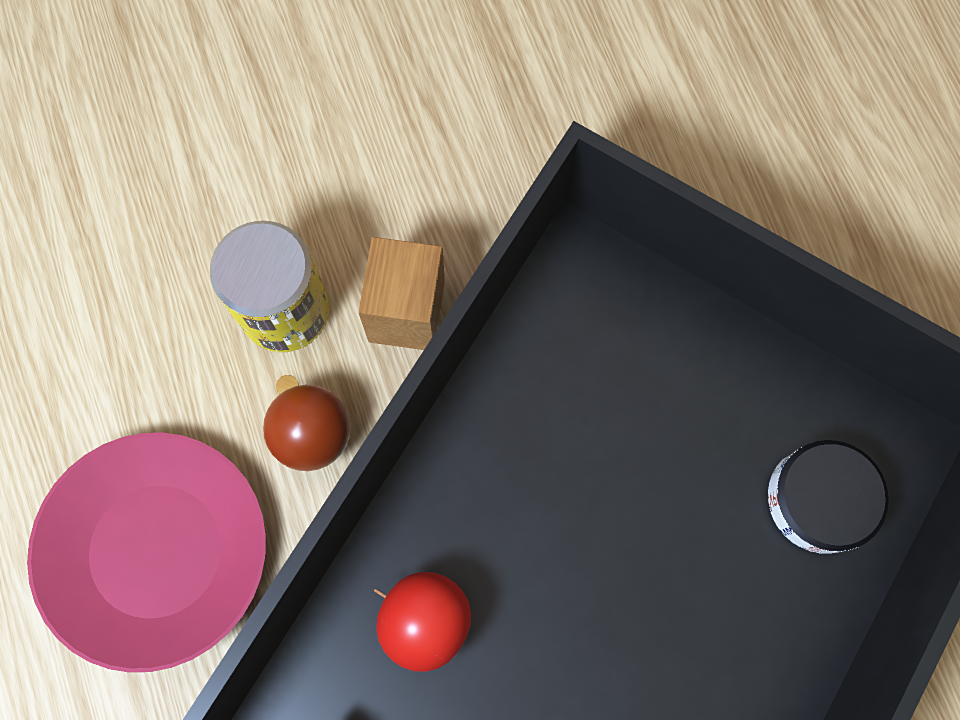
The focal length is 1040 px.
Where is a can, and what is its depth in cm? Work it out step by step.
Pixel: (828, 497)
Endpoints: (776, 523), (880, 471)
Size in pixels = sqrt((880 - 776)^2 + (523 - 471)^2) = 116 px
Physical size: about 8.8 cm
Distance = focal length * physical size / size in pixels = 1040 * 8.8 / 116 = 78.9 cm
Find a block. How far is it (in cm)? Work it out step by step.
Pixel: (402, 293)
Endpoints: (363, 288), (441, 299)
Size in pixels = sqrt((441 - 363)^2 + (299 - 288)^2) = 79 px
Physical size: about 5.9 cm
Distance = focal length * physical size / size in pixels = 1040 * 5.9 / 79 = 77.7 cm
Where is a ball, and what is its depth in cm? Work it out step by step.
Pixel: (306, 427)
Endpoints: (276, 458), (337, 397)
Size in pixels = sqrt((337 - 276)^2 + (458 - 397)^2) = 86 px
Physical size: about 6.4 cm
Distance = focal length * physical size / size in pixels = 1040 * 6.4 / 86 = 77.4 cm
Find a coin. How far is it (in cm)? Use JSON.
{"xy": [286, 383], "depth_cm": 84.4}
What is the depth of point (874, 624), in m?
0.796
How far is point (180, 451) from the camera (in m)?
0.812
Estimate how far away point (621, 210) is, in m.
0.840
